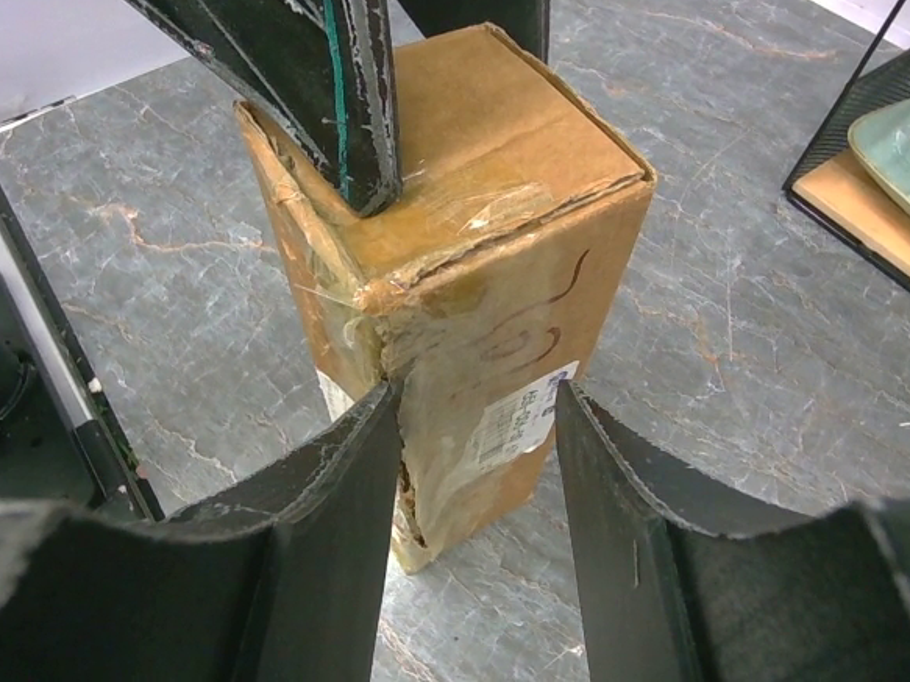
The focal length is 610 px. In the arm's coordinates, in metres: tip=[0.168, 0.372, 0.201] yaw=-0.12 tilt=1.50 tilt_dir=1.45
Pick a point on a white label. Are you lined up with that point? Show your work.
White label: pixel (515, 423)
Spot straight below the gripper: (475, 575)
Offset right in the image ≈ 0.013 m
Offset up in the image ≈ 0.018 m
Image right, in the arm's axes = (cos(yaw), sin(yaw)) = (cos(-0.12), sin(-0.12)) = (0.993, -0.120)
Image up, in the arm's axes = (-sin(yaw), cos(yaw)) = (0.120, 0.993)
Move = offset right × image right + offset up × image up = 0.013 × (0.993, -0.120) + 0.018 × (0.120, 0.993) = (0.015, 0.016) m
Goal = tip + move = (0.168, 0.372) + (0.015, 0.016) = (0.183, 0.388) m
Length of the move = √(0.015² + 0.016²) = 0.022 m
Lined up (within 0.02 m)? 0.022 ≥ 0.02, so no
